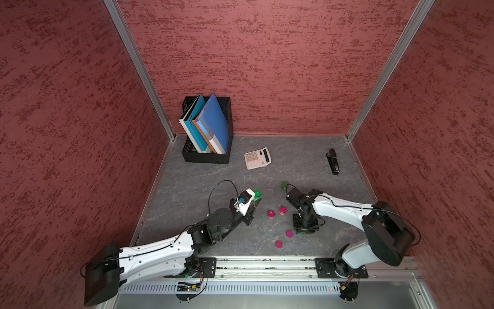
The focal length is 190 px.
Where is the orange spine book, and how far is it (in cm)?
(195, 121), 87.8 cm
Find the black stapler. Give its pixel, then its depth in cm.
(331, 156), 109.7 cm
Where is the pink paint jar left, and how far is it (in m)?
(271, 214), 0.883 m
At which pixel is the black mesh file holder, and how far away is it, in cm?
(190, 151), 113.7 cm
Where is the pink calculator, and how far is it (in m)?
(261, 157), 1.087 m
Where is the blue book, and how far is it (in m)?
(213, 122), 1.063 m
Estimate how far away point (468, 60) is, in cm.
58.5
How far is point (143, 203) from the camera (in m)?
0.969
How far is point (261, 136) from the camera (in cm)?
123.1
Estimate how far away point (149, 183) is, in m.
1.015
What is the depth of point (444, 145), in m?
0.656
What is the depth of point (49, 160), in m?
0.513
